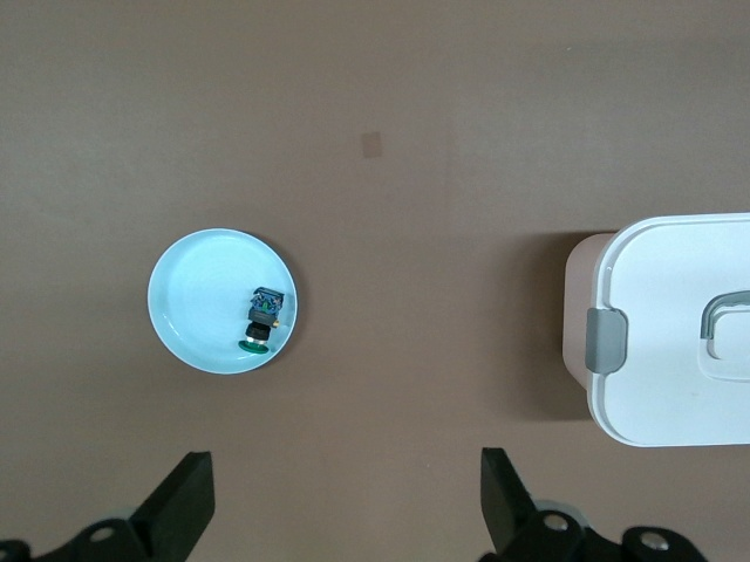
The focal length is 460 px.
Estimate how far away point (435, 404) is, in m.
0.61
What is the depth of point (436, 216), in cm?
57.1
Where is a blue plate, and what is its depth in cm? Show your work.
Position in the image: (204, 281)
Endpoints: (169, 248), (275, 354)
Size in the image = √((275 - 169)² + (354 - 248)²) = 150 px
Physical size ≈ 18.5 cm
Distance from the camera = focal length · physical size / size in the image = 460 · 18.5 / 150 = 56.7 cm
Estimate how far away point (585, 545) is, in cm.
9.8
